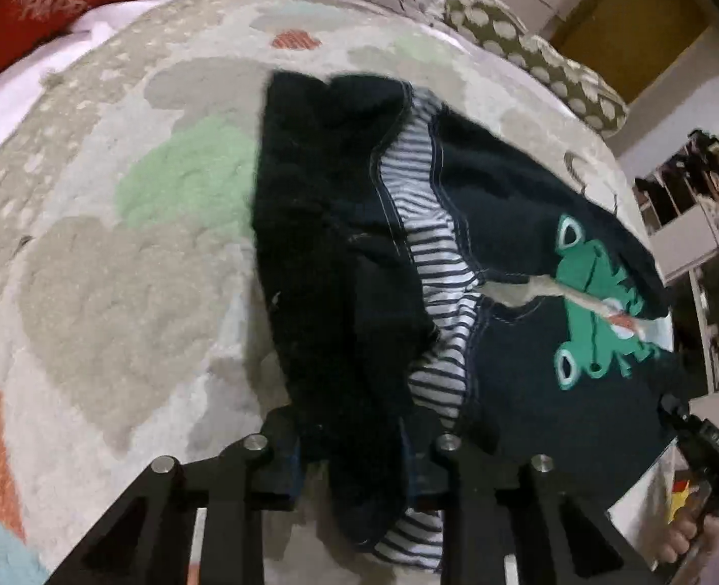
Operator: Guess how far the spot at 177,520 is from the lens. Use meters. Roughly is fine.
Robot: 0.05 m
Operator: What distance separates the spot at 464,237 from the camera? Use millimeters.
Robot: 164 mm
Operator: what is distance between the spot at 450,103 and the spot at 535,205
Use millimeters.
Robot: 136 mm
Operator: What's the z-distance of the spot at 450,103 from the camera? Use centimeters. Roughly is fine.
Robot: 25 cm
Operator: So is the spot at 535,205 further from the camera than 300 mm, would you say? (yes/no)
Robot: no
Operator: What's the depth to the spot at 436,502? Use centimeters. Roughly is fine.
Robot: 6 cm
